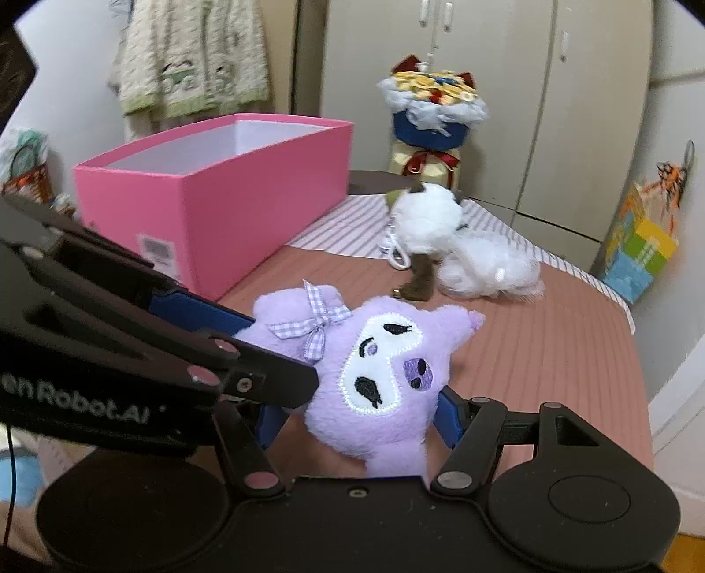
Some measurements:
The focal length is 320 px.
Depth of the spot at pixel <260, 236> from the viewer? 279 millimeters
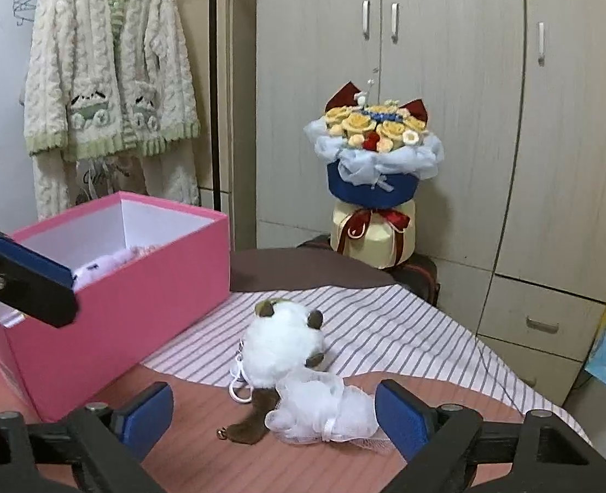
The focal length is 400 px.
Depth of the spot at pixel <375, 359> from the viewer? 405 millimeters
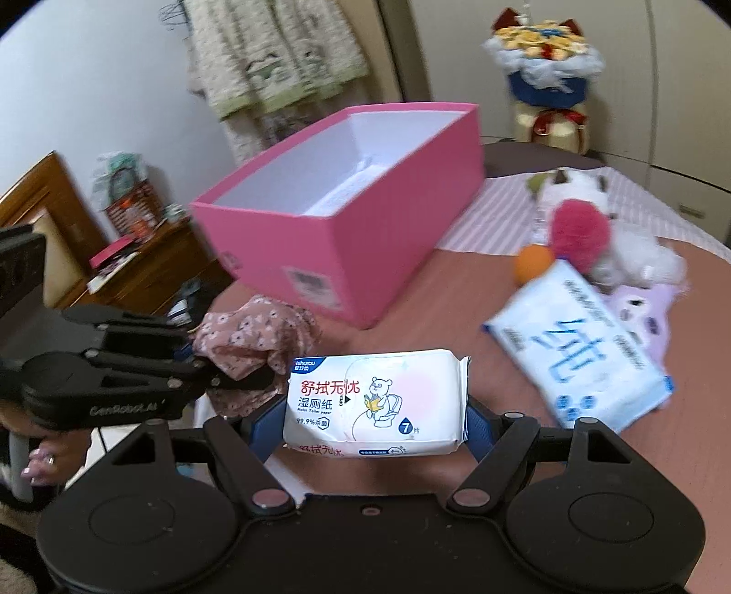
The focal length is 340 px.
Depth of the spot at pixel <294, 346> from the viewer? 195 millimeters
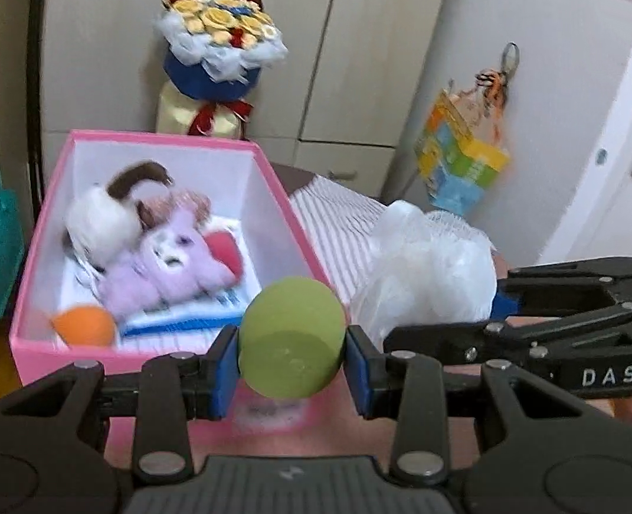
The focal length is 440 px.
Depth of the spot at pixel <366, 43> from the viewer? 1103 millimeters
